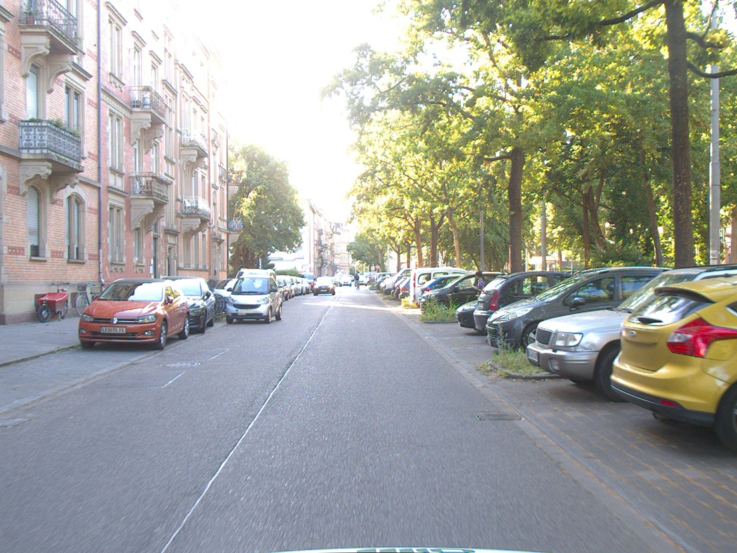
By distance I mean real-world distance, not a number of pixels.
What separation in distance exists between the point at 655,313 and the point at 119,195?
27707 mm

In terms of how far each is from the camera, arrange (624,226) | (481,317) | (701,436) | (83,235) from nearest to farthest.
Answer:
(701,436)
(481,317)
(83,235)
(624,226)

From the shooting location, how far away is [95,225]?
28189mm

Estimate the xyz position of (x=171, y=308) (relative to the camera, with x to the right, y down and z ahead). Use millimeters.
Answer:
(-4416, 678, 16723)

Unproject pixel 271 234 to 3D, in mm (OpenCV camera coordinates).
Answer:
(-9752, -4051, 74963)

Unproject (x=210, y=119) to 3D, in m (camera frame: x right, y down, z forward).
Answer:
(-10.69, -10.18, 50.56)

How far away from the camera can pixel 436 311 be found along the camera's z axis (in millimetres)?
24289

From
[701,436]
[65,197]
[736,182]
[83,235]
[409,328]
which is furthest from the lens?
[736,182]

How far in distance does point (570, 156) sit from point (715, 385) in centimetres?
2925

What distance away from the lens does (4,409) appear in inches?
358

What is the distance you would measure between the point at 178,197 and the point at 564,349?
35137 mm

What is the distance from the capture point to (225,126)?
2232 inches

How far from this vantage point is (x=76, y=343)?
1639 centimetres

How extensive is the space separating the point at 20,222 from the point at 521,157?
15.7 meters

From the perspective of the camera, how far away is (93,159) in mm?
27989

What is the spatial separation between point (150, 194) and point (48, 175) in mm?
11968

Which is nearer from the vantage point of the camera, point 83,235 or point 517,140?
point 517,140

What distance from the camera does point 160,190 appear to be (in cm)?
3410

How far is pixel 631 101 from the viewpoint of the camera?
2059 cm

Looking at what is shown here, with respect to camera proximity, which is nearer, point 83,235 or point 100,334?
point 100,334

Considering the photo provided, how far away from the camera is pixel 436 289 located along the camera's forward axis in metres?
26.6

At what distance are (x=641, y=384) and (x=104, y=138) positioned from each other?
26.6m

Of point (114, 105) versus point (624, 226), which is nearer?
point (114, 105)
